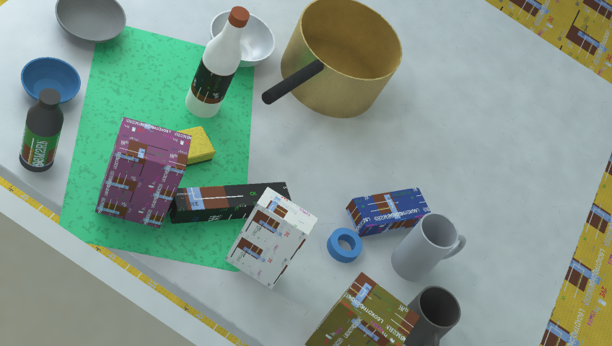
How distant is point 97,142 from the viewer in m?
1.49

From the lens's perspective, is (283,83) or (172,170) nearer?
(172,170)

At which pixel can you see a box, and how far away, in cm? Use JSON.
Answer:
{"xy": [219, 202], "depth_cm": 145.5}

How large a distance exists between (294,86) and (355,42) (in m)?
0.31

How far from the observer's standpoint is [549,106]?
1.94 m

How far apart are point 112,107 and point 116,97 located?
23 millimetres

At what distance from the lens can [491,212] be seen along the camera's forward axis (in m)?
1.71

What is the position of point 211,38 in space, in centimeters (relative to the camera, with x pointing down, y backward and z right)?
(-24.0, -164.8, -16.9)

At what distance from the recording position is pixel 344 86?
1.63 metres

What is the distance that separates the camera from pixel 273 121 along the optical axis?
164.4cm

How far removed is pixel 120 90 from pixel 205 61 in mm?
168

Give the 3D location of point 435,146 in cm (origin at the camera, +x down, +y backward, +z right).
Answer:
(-5.0, -175.1, 24.6)

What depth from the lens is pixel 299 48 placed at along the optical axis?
64.58 inches

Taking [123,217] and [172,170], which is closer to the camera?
[172,170]

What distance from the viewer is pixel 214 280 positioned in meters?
1.42

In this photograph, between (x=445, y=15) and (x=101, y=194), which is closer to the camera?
(x=101, y=194)

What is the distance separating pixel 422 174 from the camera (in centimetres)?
169.9

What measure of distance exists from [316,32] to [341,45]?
61 mm
